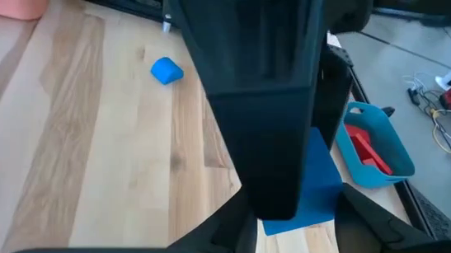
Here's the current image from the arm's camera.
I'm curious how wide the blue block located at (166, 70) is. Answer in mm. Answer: 37 mm
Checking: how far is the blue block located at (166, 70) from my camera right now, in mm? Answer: 394 mm
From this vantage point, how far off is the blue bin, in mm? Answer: 551 mm
